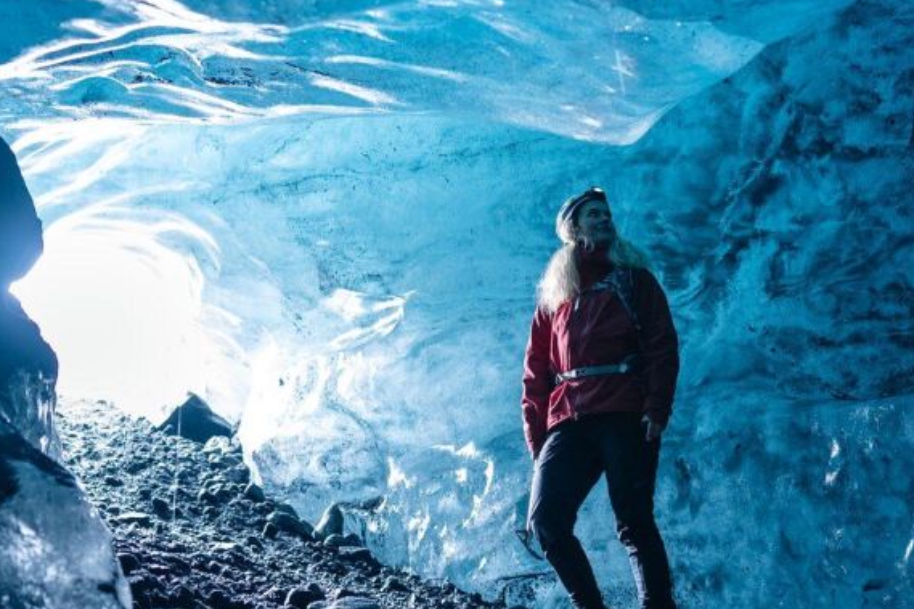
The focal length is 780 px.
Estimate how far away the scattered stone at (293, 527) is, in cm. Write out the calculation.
Edge pixels: (265, 523), (314, 529)
True size ≈ 32.1 cm
Size in pixels = √((314 - 265)² + (529 - 523)²) = 49 px
Depth = focal length · true size / size in pixels = 780 · 32.1 / 49 = 511.0 cm
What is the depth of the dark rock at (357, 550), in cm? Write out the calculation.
Edge pixels: (346, 535), (375, 571)
True size ≈ 28.7 cm
Size in pixels = √((375 - 346)² + (571 - 535)²) = 46 px
Depth = focal length · true size / size in pixels = 780 · 28.7 / 46 = 486.7 cm
